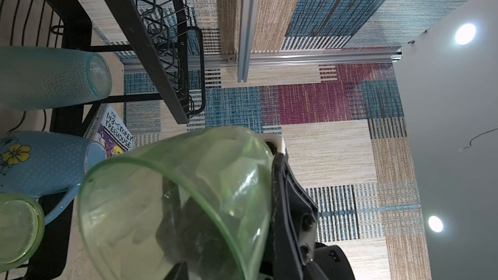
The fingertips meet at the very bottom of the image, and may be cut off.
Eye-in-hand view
Still short of the light-blue mug after the jaws advance 7.3 centimeters straight ahead? -> yes
Along the tool's pointing axis, how far past the tip is the teal tumbler (cm)? Reply in plain English. -> 22.2 centimeters along the approach axis.
Which way is the teal tumbler, left or right of the gripper jaws? Reply in plain English. -> From what I can see, left.
Left or right of the claw is the light-blue mug? Reply in plain English. -> Left, I think.
My camera shows the teal tumbler; should I move up or down in this frame to point straight at it? Reply in plain English. -> The answer is up.
